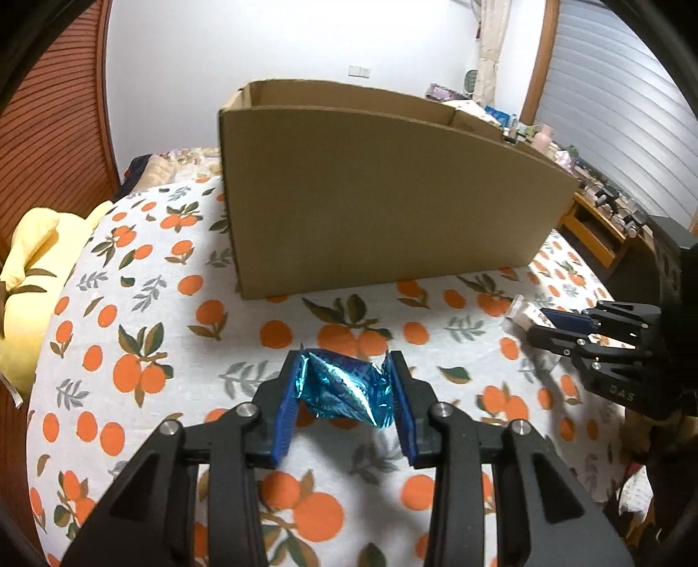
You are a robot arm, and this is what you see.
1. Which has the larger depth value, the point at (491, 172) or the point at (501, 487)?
point at (491, 172)
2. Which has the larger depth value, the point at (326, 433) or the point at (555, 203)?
point at (555, 203)
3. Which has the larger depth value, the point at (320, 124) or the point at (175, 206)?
point at (175, 206)
